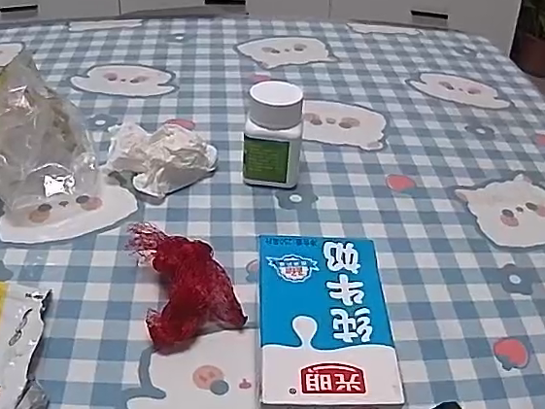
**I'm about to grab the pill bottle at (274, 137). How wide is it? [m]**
~0.040 m

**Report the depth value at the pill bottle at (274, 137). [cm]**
~40.2 cm

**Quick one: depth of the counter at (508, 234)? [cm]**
~38.7 cm

